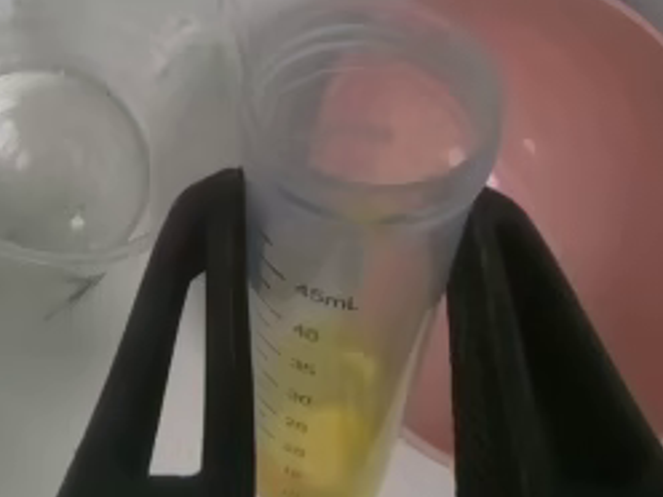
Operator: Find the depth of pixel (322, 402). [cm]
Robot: 13.4cm
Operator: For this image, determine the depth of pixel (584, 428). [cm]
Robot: 8.8cm
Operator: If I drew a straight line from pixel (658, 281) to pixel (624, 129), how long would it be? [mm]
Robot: 52mm
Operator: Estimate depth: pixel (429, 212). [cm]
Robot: 10.5cm
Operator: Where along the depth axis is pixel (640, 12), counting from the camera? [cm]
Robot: 35.7cm
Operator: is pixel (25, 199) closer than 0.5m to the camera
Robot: yes
